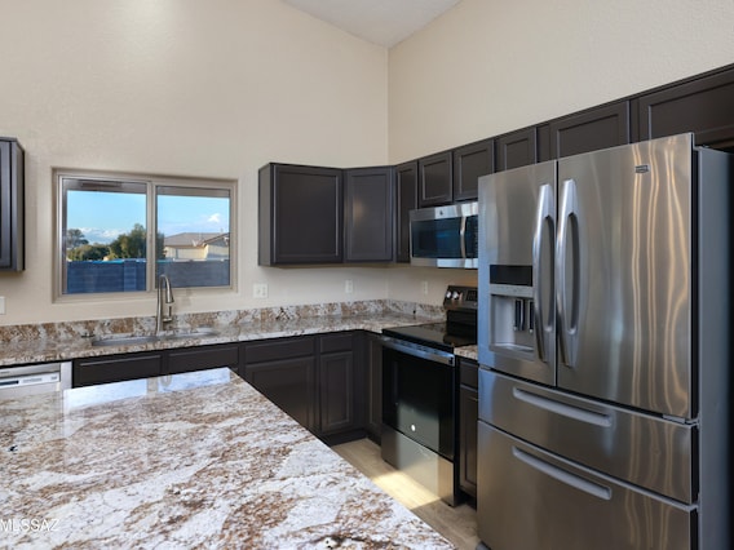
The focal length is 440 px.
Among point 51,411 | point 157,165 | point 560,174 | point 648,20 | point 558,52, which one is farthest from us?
point 157,165

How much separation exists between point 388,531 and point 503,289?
1487 millimetres

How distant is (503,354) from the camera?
82.0 inches

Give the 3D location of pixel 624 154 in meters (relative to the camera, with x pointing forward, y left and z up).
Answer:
(1.62, -0.93, 0.44)

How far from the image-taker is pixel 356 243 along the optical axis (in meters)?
3.69

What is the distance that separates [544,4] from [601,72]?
0.68 m

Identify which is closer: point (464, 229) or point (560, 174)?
point (560, 174)

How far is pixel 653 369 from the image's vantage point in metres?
1.54

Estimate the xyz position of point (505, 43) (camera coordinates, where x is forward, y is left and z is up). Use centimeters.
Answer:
(312, -97, 163)

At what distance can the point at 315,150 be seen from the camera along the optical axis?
3964 mm

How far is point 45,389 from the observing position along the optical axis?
2465 mm

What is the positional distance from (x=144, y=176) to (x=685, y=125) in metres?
3.34

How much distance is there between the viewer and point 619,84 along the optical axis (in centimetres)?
246

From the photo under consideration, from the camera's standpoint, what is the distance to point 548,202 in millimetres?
1867

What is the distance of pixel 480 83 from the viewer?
3.34 meters

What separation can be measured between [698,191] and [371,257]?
244 cm

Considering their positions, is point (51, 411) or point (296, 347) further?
point (296, 347)

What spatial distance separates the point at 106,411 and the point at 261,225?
7.82ft

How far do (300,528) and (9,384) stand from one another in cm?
239

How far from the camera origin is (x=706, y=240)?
1488mm

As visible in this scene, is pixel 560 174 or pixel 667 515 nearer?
pixel 667 515

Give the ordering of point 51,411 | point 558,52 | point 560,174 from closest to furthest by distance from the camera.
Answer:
point 51,411, point 560,174, point 558,52

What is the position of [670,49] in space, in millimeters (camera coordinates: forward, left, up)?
(2241, -1518, 1130)
